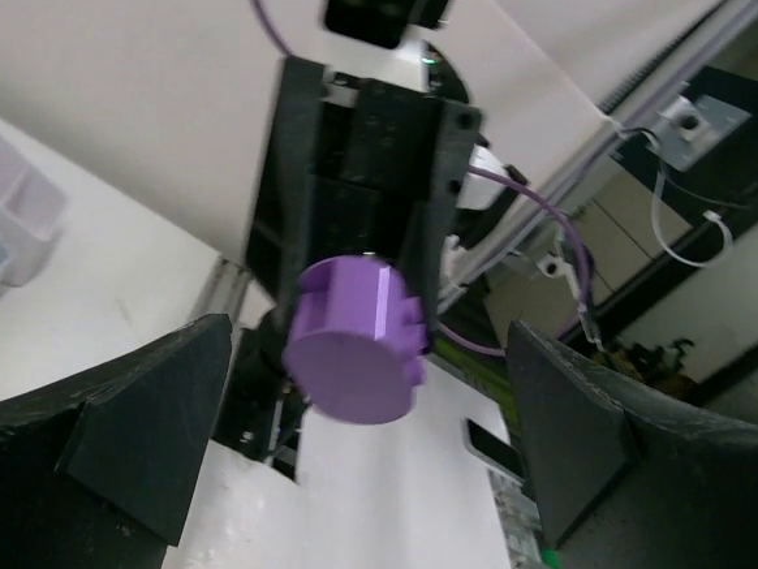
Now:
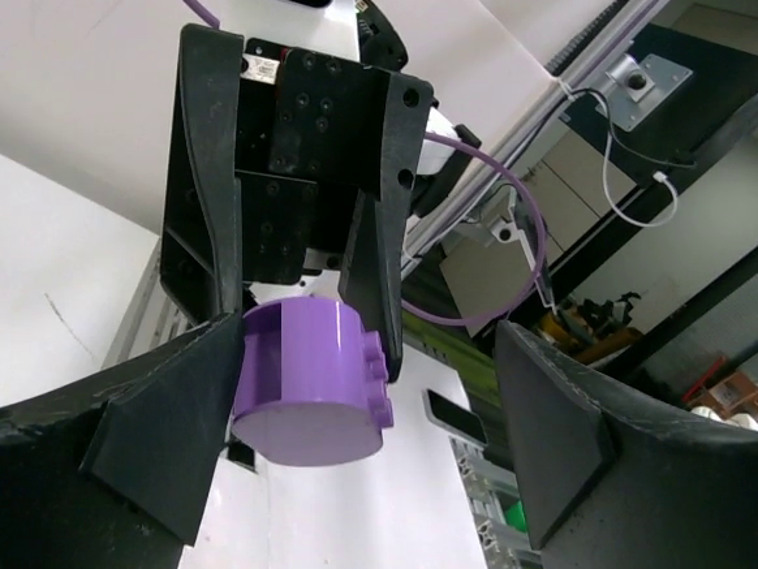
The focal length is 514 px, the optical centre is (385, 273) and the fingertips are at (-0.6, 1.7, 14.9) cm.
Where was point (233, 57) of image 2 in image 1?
[317, 81]
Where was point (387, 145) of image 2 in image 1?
[439, 158]
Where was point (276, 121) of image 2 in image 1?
[351, 139]
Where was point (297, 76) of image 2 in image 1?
[369, 101]
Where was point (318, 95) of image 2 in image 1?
[385, 118]
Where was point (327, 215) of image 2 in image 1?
[386, 223]
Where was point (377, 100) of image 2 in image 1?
[434, 124]
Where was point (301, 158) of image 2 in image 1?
[368, 170]
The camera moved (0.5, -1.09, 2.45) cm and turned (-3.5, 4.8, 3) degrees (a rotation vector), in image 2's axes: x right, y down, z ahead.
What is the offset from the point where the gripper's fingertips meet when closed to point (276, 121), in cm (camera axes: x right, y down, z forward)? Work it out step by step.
Same point in image 1: (351, 139)
Lens distortion: small
Without the rotation = (351, 139) rotated by (3.5, -4.8, -3) degrees = (298, 107)
Parallax in x = 298 - 276 = 22 px
Pixels from centre = 298 - 385 = -87 px
Depth = (focal length * move right - pixels from centre * move ahead) / parallax = (514 * 0.5 - (-87) * 2.45) / 22 = (257 - (-213.15)) / 22 = 470.15 / 22 = 21.4 cm
Right of the camera = (x - centre x) * depth / focal length = (276 - 385) * 21.4 / 514 = -4.5 cm
Down from the camera = (y - centre y) * depth / focal length = (121 - 273) * 21.4 / 514 = -6.3 cm
From the fingertips = (right, down, depth) - fingertips = (-4.5, -6.3, 21.4) - (-0.6, 1.7, 14.9) = (-3.9, -8.0, 6.5) cm
Between the fingers? no
